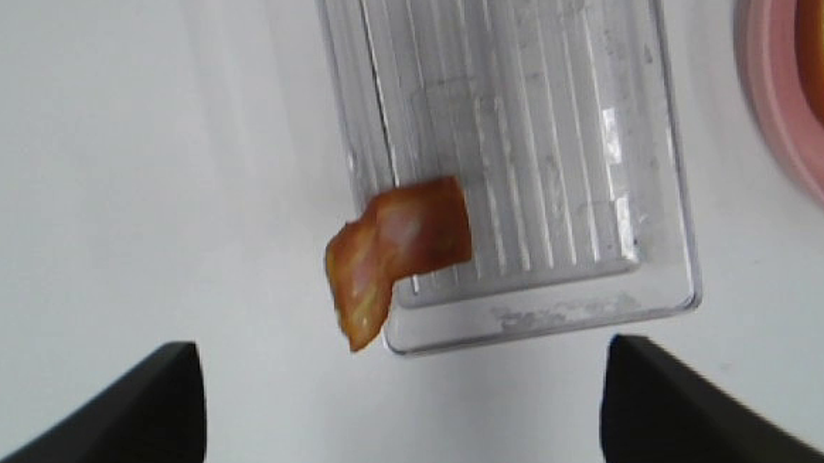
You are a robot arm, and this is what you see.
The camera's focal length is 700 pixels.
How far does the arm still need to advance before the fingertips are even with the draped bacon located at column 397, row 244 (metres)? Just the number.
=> 0.196
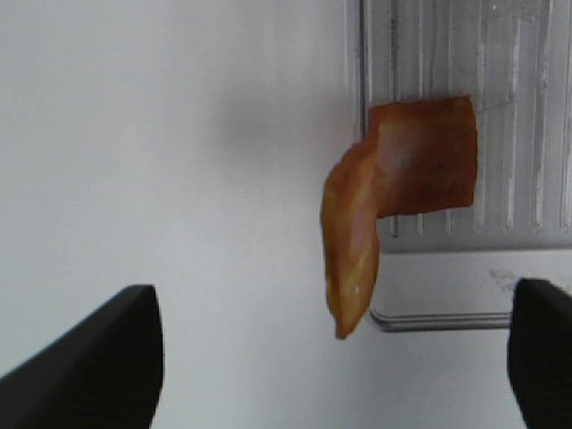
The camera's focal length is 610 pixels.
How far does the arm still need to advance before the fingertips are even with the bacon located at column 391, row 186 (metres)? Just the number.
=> 0.108
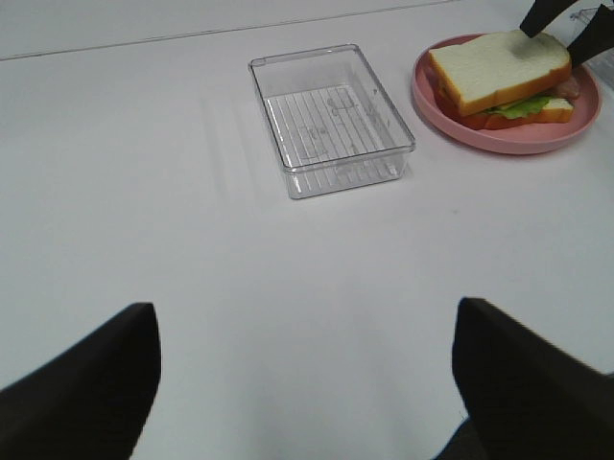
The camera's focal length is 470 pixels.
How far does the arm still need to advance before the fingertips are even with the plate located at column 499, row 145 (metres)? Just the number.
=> 0.385
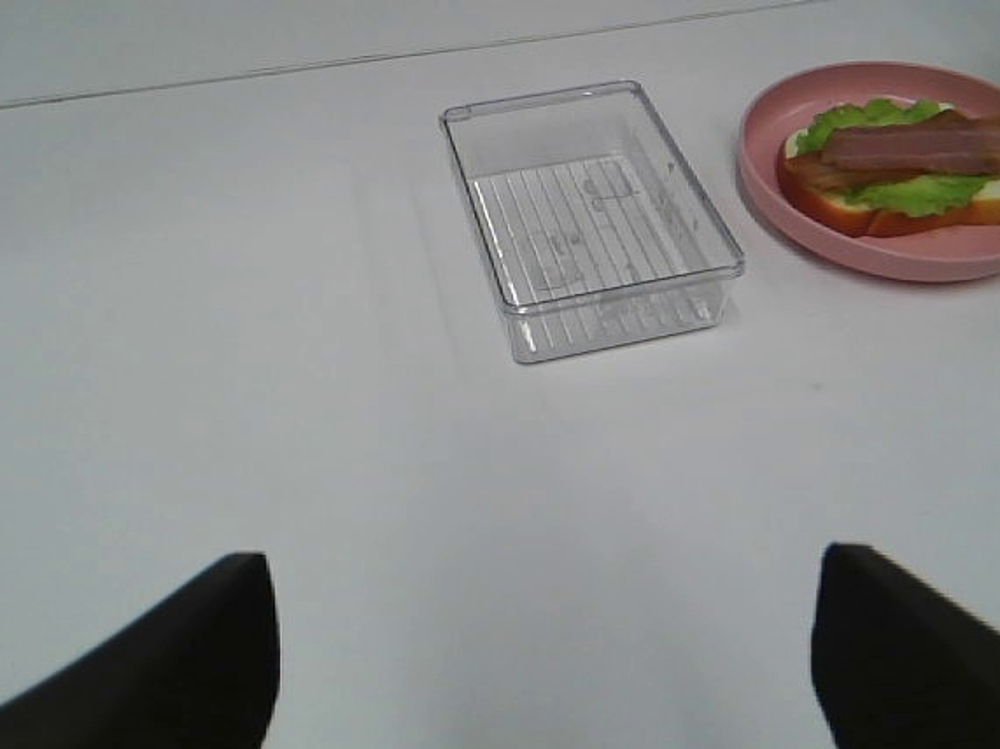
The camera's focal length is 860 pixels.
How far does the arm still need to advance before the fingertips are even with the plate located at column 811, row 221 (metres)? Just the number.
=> 0.410
